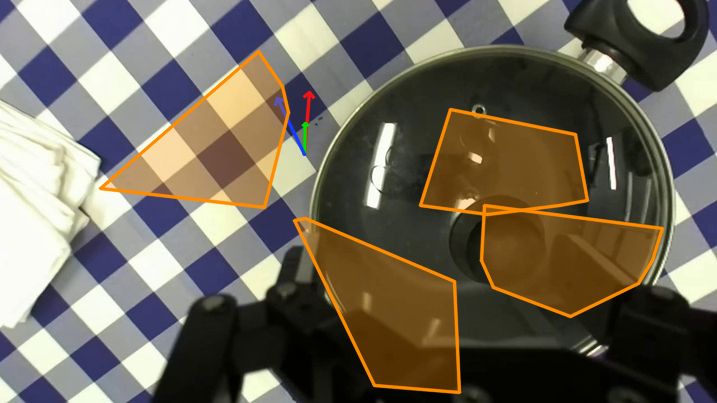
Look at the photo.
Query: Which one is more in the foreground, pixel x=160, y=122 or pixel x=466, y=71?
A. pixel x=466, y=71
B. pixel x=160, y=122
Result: A
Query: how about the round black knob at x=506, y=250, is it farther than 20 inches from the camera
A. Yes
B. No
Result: B
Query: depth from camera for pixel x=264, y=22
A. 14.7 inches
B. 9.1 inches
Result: A
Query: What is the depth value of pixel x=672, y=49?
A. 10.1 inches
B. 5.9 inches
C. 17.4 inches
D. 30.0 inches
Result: A
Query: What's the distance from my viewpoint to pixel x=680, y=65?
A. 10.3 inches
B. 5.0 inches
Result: A
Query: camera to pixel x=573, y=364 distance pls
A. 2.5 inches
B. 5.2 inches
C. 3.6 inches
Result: C
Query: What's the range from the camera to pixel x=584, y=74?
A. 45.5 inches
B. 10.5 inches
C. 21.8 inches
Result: B
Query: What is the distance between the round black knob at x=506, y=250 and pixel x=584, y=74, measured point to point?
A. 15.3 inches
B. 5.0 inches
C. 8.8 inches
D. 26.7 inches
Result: B
